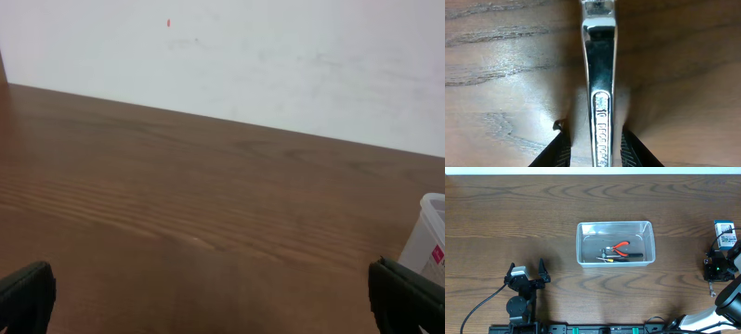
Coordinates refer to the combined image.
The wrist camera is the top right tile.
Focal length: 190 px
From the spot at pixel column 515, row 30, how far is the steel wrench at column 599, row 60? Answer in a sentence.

A straight line from the spot at pixel column 515, row 30 to the steel wrench at column 599, row 60 would be 3.3 cm long.

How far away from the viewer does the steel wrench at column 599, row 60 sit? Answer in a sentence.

From the lens, the steel wrench at column 599, row 60 is about 6.6 cm away.

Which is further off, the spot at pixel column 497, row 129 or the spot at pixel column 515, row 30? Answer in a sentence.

Comparing how far the spot at pixel column 497, row 129 and the spot at pixel column 515, row 30 are from the camera, the farther is the spot at pixel column 497, row 129.

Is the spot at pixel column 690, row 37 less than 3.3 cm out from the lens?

No

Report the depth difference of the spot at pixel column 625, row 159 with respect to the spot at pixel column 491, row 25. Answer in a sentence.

The front-to-back separation from the spot at pixel column 491, row 25 back to the spot at pixel column 625, row 159 is 2.6 cm.

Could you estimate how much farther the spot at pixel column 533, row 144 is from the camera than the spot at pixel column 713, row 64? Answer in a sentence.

The depth of the spot at pixel column 533, row 144 minus the depth of the spot at pixel column 713, row 64 comes out to 2.4 cm.

